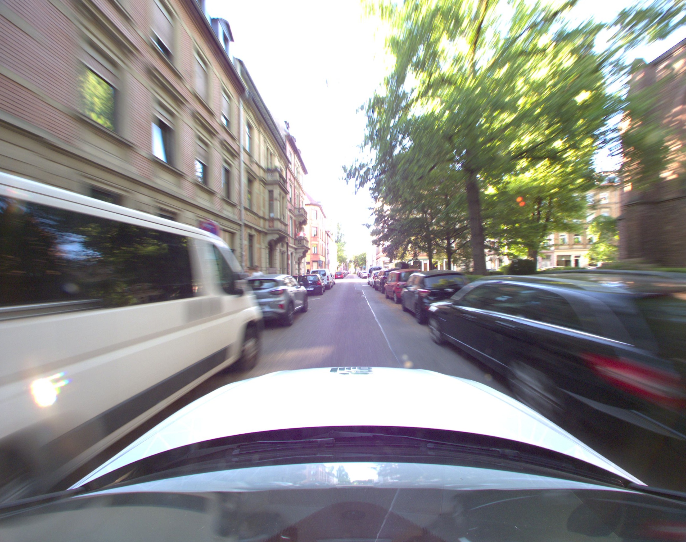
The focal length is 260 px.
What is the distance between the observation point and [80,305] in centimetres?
167

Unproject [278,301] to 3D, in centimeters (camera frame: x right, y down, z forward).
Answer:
(-193, 87, 713)

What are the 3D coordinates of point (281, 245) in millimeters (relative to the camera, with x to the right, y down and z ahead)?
(-5988, -2104, 23180)

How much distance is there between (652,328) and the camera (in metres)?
2.01

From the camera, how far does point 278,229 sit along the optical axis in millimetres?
18649

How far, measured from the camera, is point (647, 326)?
2.00 metres

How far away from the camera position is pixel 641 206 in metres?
15.1

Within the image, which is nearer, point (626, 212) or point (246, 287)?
point (246, 287)

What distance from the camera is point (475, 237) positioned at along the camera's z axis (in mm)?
14604

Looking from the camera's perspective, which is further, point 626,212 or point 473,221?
point 626,212

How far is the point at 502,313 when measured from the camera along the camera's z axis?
3268 millimetres

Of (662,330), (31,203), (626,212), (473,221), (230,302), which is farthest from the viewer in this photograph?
(626,212)

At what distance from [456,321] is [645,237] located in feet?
63.0

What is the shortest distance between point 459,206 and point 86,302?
55.5 feet

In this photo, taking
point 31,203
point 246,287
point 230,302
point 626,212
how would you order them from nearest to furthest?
1. point 31,203
2. point 230,302
3. point 246,287
4. point 626,212

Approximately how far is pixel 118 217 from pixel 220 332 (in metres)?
1.74

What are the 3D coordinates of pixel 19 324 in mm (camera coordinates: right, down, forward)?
(-1755, 289, 1372)

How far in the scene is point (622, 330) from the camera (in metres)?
2.02

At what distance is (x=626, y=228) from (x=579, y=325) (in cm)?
2047

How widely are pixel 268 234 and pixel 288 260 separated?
21.7 ft

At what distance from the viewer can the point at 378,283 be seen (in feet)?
62.6

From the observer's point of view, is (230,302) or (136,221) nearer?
(136,221)

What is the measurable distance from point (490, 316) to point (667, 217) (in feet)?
66.5
